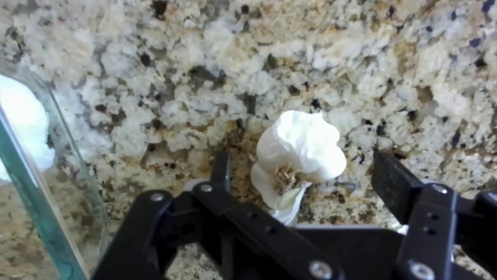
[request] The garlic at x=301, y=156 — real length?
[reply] 5.3 centimeters
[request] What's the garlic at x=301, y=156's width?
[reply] 3.7 centimeters
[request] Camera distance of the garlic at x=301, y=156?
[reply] 13.3 centimeters
